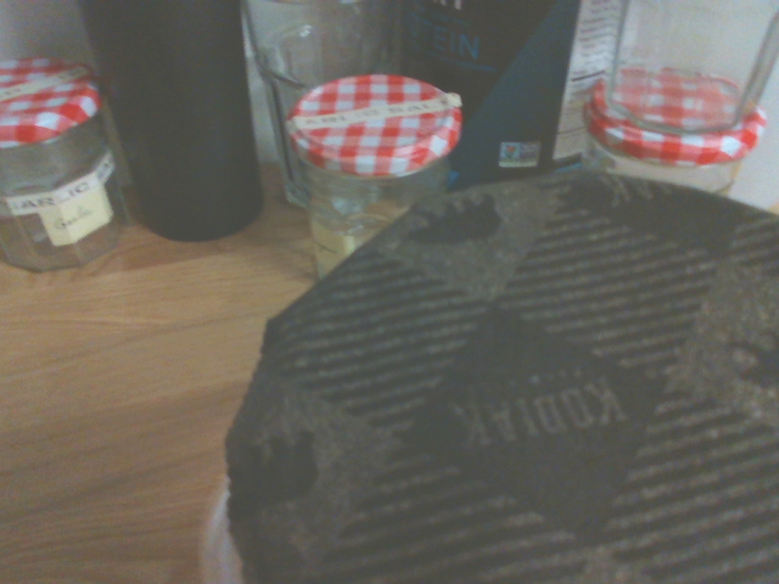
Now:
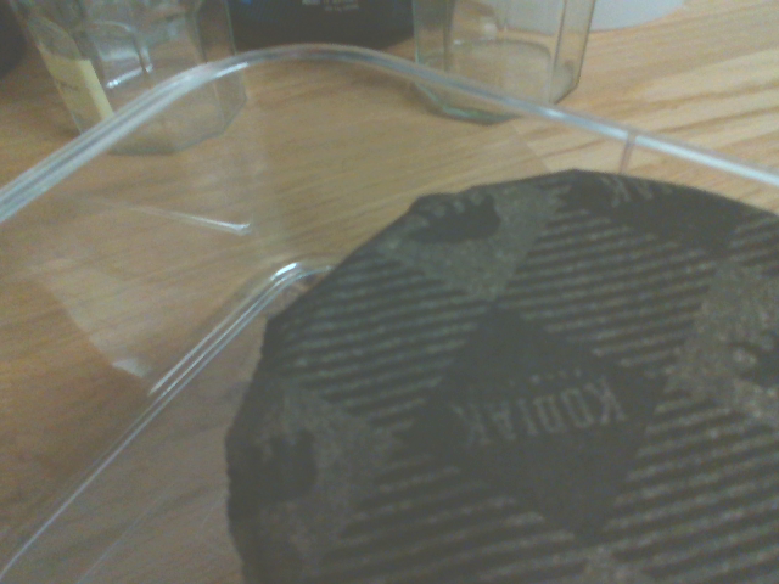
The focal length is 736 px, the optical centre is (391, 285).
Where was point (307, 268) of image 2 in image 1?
hidden
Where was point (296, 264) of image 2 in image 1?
hidden
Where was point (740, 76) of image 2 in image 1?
out of view
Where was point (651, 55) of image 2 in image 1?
out of view
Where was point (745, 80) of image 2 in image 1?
out of view
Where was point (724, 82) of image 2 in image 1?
out of view
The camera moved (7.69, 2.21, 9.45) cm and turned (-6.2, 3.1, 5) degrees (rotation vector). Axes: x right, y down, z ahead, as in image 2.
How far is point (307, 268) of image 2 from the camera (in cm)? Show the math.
In image 1: hidden, so can't triangulate
Depth ~ 22.9 cm
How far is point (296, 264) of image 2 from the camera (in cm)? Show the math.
In image 1: hidden, so can't triangulate
Depth ~ 23.0 cm
